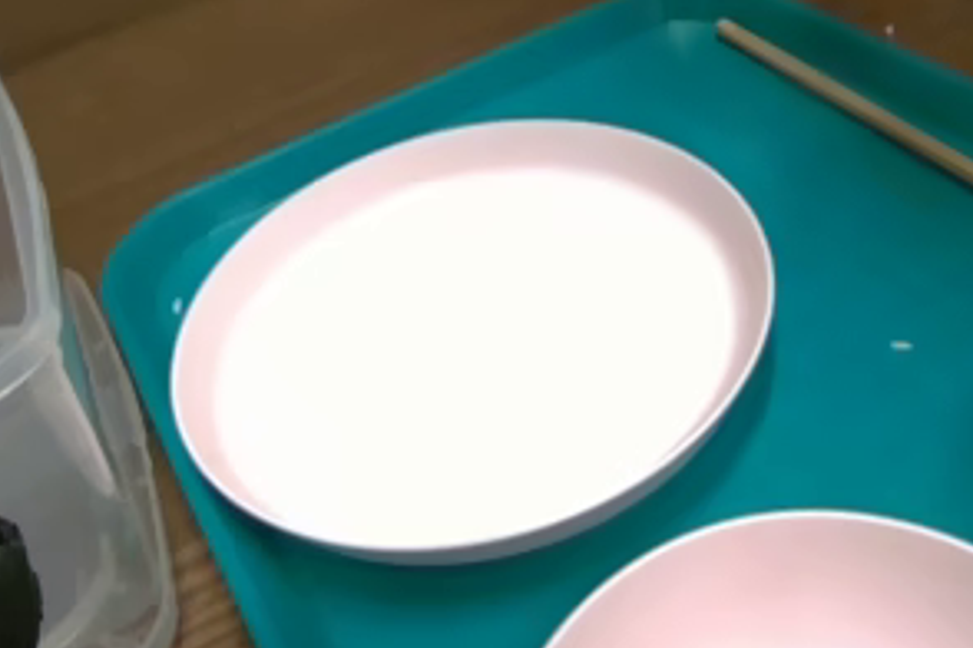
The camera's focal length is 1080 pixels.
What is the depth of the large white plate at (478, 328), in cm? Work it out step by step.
True size ≈ 18.4 cm
Edge pixels: (183, 440), (767, 245)
Size in pixels = √((767 − 183)² + (440 − 245)²) = 616 px
Distance from the camera = focal length × true size / size in pixels = 1080 × 18.4 / 616 = 32.3 cm
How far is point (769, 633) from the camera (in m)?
0.226
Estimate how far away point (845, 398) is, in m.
0.307
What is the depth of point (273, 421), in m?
0.325
